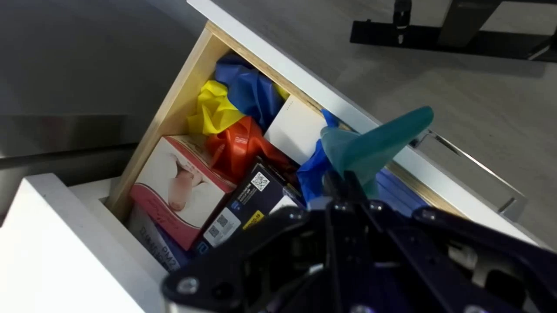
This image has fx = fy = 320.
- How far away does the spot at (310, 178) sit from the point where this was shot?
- 421 mm
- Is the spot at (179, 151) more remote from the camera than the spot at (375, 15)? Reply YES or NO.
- NO
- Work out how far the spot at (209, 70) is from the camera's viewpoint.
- 477 mm
